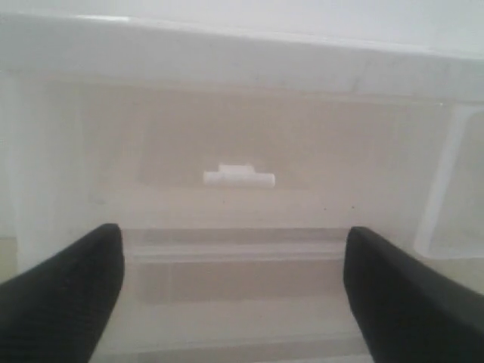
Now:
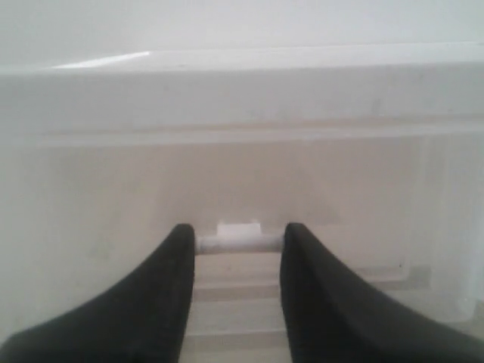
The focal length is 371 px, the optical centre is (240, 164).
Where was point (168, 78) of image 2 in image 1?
[190, 37]
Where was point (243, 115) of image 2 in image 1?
[251, 77]
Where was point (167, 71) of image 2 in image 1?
[190, 30]
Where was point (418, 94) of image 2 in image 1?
[392, 74]
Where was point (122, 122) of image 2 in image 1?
[144, 72]
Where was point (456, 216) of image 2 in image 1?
[408, 181]
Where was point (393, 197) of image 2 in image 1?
[361, 161]
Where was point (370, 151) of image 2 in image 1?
[348, 120]
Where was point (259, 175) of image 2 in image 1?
[254, 133]
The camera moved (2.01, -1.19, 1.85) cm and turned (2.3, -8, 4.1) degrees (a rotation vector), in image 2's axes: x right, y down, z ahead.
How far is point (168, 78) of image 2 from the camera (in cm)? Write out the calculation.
Same point in image 1: (190, 37)
Lens distortion: small
With the camera's turn undone = (190, 37) rotated by (-2.3, 8, -4.1) degrees = (234, 57)
Parallax in x = 234 - 168 = 66 px
Pixels from centre = 234 - 240 = -6 px
Depth = (focal length * move right - pixels from centre * move ahead) / parallax = (371 * 2.01 - (-6) * 1.85) / 66 = (745.71 - (-11.1)) / 66 = 756.81 / 66 = 11.5 cm
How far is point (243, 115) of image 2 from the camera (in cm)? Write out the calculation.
Same point in image 1: (251, 77)
Lens distortion: small
With the camera's turn undone = (251, 77) rotated by (-2.3, 8, -4.1) degrees = (297, 89)
Parallax in x = 297 - 243 = 54 px
Pixels from centre = 297 - 240 = 57 px
Depth = (focal length * move right - pixels from centre * move ahead) / parallax = (371 * 2.01 - 57 * 1.85) / 54 = (745.71 - 105.45) / 54 = 640.26 / 54 = 11.9 cm
